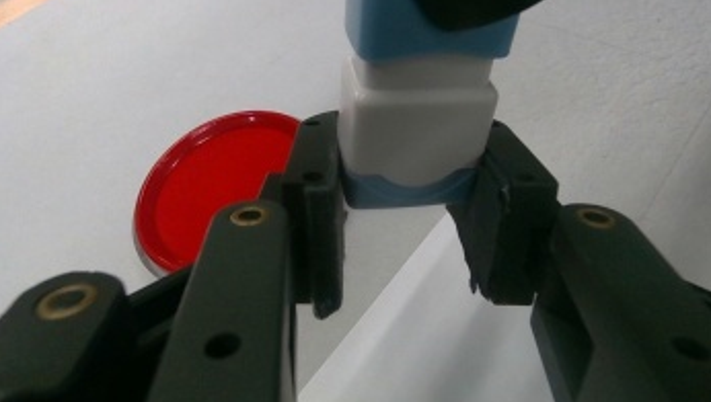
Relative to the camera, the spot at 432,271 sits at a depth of 15 cm.
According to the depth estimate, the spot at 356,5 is 6 cm from the camera.
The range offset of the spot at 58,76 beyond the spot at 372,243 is 10 cm.
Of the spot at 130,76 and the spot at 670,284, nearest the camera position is the spot at 670,284.
